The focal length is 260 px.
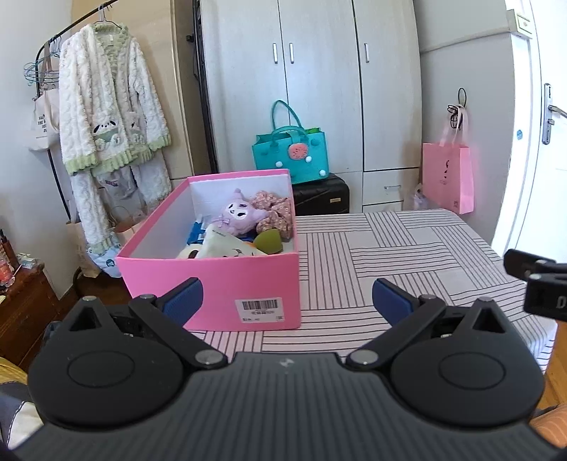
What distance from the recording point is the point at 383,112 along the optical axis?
115.7 centimetres

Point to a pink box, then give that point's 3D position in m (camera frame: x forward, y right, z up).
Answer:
[212,284], at (0.255, -0.073, -0.066)

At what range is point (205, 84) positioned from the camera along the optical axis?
1061 millimetres

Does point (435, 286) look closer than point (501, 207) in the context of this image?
Yes

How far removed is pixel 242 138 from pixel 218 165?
0.567ft

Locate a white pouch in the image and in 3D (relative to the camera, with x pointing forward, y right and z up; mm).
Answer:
(223, 244), at (316, -76, -31)

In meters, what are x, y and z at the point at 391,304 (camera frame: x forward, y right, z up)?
(0.112, 0.049, -0.040)

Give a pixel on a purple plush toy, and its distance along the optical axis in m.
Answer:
(238, 215), 0.453 m

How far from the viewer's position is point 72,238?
1140 mm

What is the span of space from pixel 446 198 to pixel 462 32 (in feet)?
2.361

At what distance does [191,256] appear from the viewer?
1.016 feet

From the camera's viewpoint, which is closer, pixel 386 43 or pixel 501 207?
pixel 501 207

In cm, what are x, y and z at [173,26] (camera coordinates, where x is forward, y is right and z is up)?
(97.0, -55.8, 95.8)

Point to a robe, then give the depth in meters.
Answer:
[106,106], 0.776 meters

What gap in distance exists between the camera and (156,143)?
42.35 inches

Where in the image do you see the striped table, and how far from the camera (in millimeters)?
(407, 248), 421 millimeters

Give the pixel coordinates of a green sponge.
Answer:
(269, 241)

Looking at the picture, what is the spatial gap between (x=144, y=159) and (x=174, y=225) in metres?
0.811

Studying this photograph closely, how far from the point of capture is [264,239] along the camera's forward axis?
42.2 cm

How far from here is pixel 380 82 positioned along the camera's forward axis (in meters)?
1.092

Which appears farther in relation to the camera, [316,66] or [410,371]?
[316,66]

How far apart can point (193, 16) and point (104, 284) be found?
162.3 centimetres

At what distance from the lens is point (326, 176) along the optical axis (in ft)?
3.594
